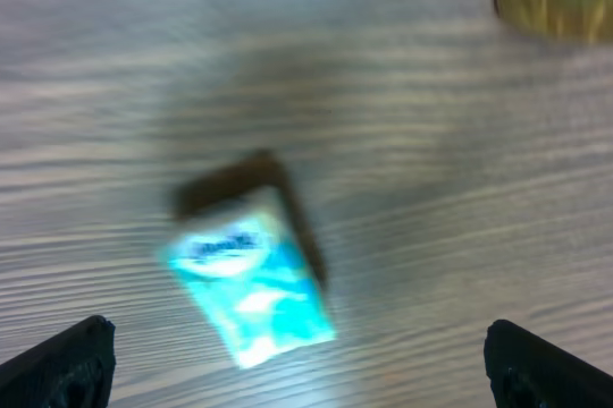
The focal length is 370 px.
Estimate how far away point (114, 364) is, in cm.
9.7
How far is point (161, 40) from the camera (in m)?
0.138
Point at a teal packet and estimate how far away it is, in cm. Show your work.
Location: (235, 258)
Edges: (197, 304), (304, 258)
Size in the image = √((304 - 197)² + (304 - 258)²) = 116 px
Physical size ≈ 4.9 cm
Distance from the camera = focal length × physical size / size in the image = 370 × 4.9 / 116 = 15.6 cm
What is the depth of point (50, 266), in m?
0.172
